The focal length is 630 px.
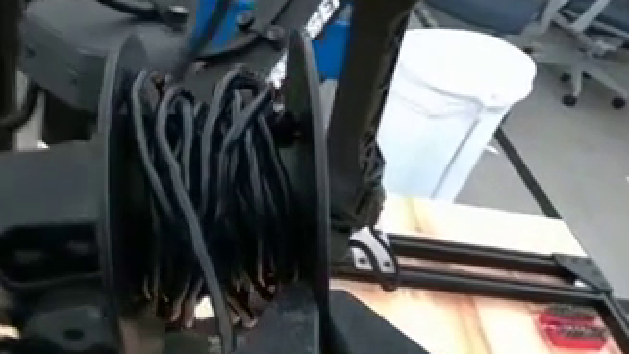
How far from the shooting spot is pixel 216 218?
117 millimetres

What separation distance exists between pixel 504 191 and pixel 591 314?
1.898 metres

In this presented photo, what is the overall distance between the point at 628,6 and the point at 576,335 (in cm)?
333.5

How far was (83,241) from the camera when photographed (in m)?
0.202

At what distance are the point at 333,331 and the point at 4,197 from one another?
0.148m

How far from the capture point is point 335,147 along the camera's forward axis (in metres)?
0.623

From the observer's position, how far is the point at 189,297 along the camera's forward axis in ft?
0.392

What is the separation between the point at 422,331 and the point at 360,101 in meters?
0.275

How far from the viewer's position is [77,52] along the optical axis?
244 millimetres

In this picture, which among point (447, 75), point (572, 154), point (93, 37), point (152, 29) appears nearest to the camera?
point (93, 37)

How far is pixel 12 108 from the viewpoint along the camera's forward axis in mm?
553

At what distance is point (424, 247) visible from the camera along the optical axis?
787 mm

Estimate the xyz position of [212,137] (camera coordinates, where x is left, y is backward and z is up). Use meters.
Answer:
(0.020, -0.118, 0.007)

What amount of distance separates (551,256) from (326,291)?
31.64 inches

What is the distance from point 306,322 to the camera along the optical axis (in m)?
0.088

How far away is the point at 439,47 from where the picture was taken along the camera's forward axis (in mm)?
1932

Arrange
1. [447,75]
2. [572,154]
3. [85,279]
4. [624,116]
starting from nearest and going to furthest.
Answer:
1. [85,279]
2. [447,75]
3. [572,154]
4. [624,116]

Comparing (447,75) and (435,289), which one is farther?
(447,75)

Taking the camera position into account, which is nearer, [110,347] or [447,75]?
[110,347]

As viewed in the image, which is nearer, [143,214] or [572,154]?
[143,214]

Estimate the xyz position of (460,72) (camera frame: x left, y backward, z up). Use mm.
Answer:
(-411, -1831, 297)

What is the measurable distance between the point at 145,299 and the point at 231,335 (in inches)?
0.77

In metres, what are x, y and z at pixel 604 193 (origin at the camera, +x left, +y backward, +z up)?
(-1.255, -2.818, -0.075)
